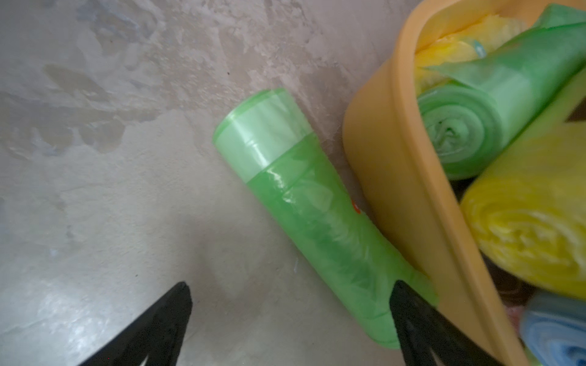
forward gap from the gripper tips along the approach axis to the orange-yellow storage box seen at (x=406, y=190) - 34 mm
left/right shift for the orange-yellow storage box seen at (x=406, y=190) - 62 mm to the right
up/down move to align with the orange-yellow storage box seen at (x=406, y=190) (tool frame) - 35 mm up
